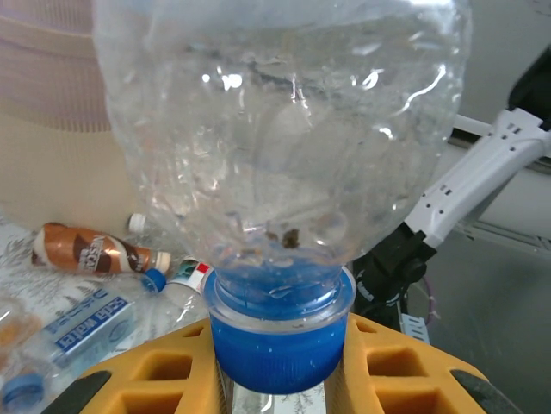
**Question:** What's the depth of the spot at (43, 178) in this frame, in cm? Round it.
**Answer:** 41 cm.

**Question:** Distance of the spot at (439, 192) from the lens, in cm? Round it.
**Answer:** 44 cm.

**Question:** How distant is the spot at (43, 178) from the spot at (244, 292), in cm? Round it.
**Answer:** 44 cm.

